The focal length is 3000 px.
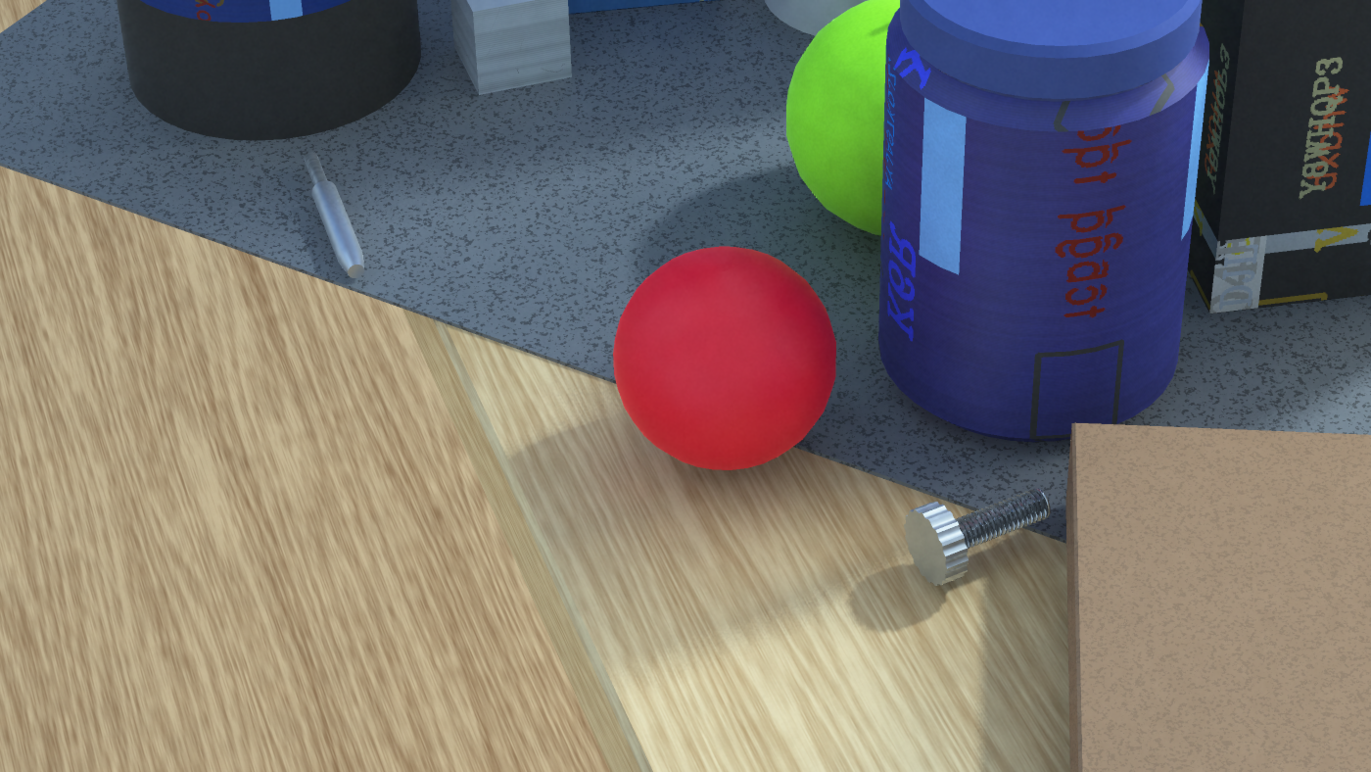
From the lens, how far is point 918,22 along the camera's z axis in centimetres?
70.2

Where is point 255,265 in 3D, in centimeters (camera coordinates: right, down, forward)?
(-34.6, -9.7, 241.6)

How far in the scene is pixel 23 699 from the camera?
2.03 m

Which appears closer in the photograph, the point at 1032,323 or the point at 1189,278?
the point at 1032,323

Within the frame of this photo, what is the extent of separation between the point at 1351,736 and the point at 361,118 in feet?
1.22

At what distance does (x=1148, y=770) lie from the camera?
632 mm

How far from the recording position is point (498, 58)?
882 millimetres

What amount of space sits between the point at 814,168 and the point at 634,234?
58 millimetres

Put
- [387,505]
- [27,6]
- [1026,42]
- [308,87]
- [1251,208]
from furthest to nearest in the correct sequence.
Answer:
[27,6] → [387,505] → [308,87] → [1251,208] → [1026,42]

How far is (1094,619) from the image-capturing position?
668mm

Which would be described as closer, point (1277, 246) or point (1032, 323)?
point (1032, 323)

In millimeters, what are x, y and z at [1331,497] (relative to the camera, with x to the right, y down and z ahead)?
(150, 26, 699)

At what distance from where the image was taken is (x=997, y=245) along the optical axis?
715 millimetres

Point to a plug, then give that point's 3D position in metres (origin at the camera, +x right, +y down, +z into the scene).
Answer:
(335, 219), at (-0.096, -0.046, 0.827)

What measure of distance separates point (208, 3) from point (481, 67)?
8.5 centimetres

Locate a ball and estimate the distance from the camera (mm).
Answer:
(725,358), 715 mm

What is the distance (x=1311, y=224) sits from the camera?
784mm

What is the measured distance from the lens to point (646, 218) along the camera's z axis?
0.84 meters

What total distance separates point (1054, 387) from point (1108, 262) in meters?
0.04
